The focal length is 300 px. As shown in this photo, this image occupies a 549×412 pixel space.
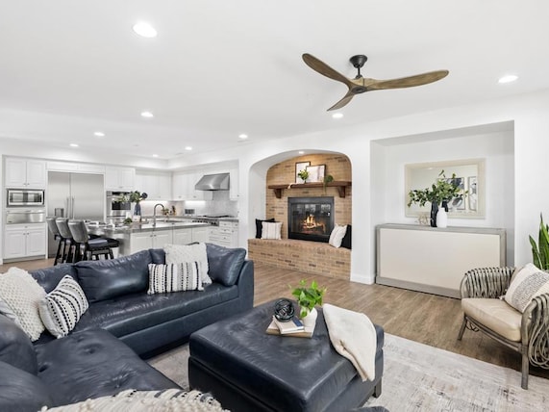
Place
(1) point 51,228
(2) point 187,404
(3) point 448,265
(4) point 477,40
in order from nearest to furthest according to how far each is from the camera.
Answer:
(2) point 187,404 < (4) point 477,40 < (3) point 448,265 < (1) point 51,228

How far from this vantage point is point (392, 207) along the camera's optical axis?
5071 millimetres

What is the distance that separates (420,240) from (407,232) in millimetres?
210

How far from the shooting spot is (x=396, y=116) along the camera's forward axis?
14.1 feet

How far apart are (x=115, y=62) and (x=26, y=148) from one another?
17.7ft

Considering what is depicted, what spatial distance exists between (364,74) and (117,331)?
10.1 ft

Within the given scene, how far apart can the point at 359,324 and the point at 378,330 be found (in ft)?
0.67

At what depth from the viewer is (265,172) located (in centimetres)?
696

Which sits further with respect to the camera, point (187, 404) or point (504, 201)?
point (504, 201)

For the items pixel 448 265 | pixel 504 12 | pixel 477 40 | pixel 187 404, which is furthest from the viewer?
pixel 448 265

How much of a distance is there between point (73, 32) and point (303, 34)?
170 cm

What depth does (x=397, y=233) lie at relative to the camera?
446cm

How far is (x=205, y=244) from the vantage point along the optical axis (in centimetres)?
342

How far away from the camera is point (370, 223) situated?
4.70 metres

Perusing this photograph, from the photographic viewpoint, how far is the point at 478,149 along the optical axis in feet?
13.8

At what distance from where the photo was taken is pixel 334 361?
1658 mm

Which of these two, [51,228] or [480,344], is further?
[51,228]

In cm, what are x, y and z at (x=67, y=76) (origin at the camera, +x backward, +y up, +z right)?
(-305, 129, -205)

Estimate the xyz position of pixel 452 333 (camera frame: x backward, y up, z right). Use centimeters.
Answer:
(-293, -127, 177)

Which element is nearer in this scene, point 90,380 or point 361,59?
point 90,380

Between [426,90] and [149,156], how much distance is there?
23.6 ft

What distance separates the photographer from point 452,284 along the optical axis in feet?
13.0

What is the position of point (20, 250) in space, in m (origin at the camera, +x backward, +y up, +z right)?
(-6.62, -0.96, -5.45)
